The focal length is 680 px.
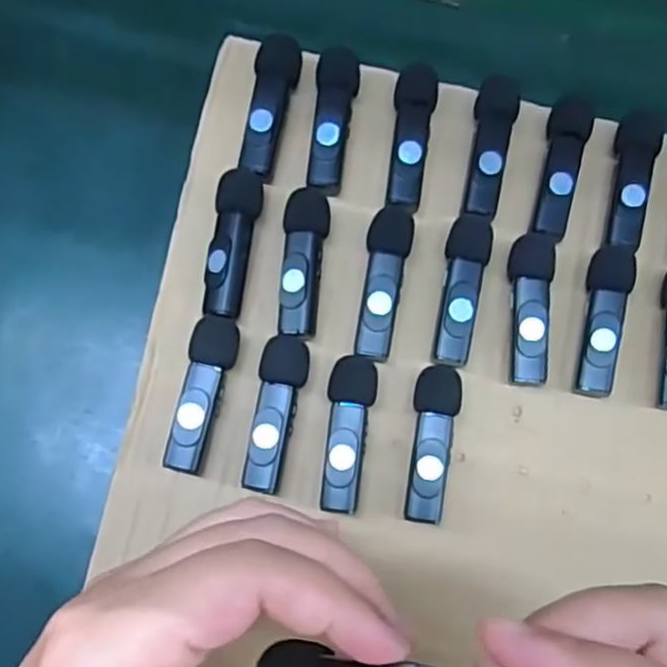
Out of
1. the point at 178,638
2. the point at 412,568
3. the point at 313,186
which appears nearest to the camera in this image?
the point at 178,638

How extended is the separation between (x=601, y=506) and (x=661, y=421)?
0.156 ft

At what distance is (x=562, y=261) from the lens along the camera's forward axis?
0.312 metres

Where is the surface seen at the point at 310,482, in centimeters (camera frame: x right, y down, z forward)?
(-0.9, 6.4, 28.4)

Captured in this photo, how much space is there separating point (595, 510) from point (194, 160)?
23.4 cm

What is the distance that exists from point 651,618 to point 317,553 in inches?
3.28

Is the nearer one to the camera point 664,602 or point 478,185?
point 664,602

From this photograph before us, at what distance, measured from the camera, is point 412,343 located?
298mm

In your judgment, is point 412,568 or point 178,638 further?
point 412,568

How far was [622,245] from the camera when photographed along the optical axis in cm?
30.1

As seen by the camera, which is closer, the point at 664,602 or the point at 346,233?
the point at 664,602

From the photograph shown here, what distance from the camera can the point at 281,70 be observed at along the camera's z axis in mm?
319

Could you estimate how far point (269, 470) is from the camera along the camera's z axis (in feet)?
0.886

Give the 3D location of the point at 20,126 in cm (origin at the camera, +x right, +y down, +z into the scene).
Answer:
(-14.8, -9.6, 34.3)

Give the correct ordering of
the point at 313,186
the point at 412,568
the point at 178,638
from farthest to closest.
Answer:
the point at 313,186
the point at 412,568
the point at 178,638

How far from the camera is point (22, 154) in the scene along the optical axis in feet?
1.111

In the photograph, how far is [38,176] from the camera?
1.103ft

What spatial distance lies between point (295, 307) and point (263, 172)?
0.211 ft

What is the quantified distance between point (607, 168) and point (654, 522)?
159 millimetres

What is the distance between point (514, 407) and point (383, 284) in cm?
7.8

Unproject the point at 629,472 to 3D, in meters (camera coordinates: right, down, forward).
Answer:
(0.129, 0.061, 0.286)

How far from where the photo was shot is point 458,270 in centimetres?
29.4

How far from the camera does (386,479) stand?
0.285 meters
